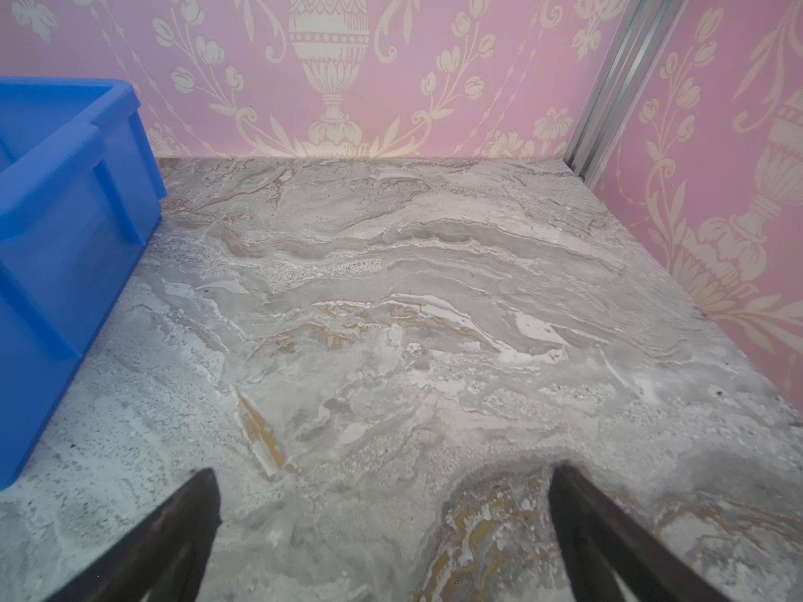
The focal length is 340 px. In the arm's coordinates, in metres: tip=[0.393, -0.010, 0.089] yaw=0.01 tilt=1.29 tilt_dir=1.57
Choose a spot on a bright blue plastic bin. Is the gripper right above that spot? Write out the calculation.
Bright blue plastic bin: at (14, 277)
Where the gripper would land: (375, 558)
Error right in the image ~ -0.164 m
Error up in the image ~ 0.077 m
Image right, in the arm's axes = (cos(yaw), sin(yaw)) = (cos(0.01), sin(0.01)) = (1.000, 0.010)
Image up, in the arm's axes = (-sin(yaw), cos(yaw)) = (-0.010, 1.000)
Move = error right * image right + error up * image up = -0.164 * (1.000, 0.010) + 0.077 * (-0.010, 1.000) = (-0.165, 0.075) m
New position = tip + move = (0.393, -0.010) + (-0.165, 0.075) = (0.228, 0.065) m
Length of the move = sqrt((-0.165)**2 + 0.075**2) = 0.181 m
Lined up (within 0.02 m)? 0.181 >= 0.02, so no
